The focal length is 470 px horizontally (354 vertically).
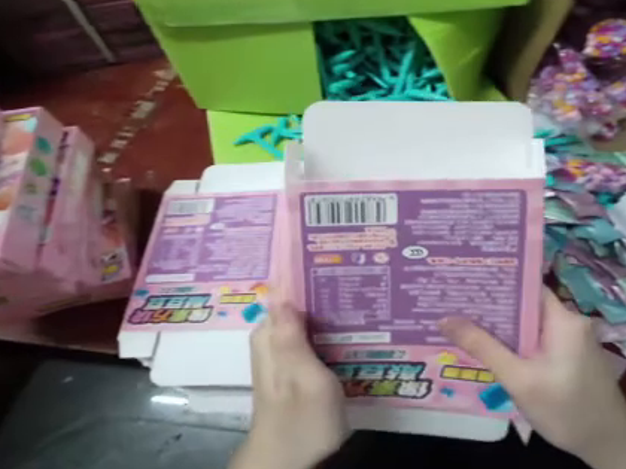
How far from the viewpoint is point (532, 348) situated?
0.854ft

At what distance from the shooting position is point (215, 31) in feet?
1.640

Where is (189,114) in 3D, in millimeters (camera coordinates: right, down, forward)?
(-182, -236, 682)

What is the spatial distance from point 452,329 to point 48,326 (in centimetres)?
81.2

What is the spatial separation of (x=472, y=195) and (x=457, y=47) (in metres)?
0.375

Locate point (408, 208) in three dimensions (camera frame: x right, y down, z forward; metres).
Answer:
(0.049, -0.019, 0.239)

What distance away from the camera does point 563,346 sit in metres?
0.248

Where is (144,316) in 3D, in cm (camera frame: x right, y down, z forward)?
(-14.3, 8.8, 43.6)

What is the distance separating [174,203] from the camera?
495mm

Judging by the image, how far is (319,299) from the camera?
0.876ft

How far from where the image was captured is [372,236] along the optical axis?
0.813 feet

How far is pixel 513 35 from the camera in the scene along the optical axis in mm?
548

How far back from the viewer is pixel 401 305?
0.267m

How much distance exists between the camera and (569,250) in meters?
0.488
